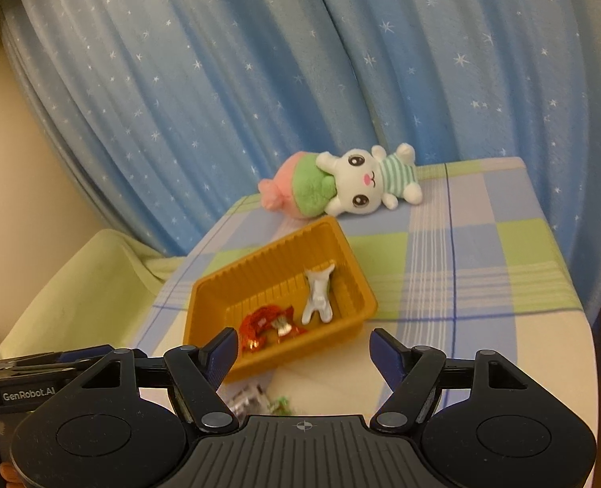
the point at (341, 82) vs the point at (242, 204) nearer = the point at (341, 82)
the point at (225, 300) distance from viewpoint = 51.3 cm
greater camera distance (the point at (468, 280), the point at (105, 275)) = the point at (105, 275)
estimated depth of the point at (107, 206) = 134.4 cm
